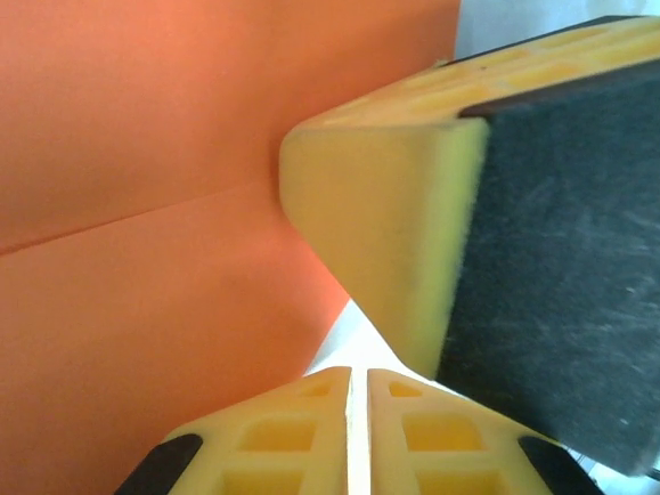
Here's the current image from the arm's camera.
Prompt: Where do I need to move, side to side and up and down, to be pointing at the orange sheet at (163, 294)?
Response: left: 1.3in; up: 1.2in

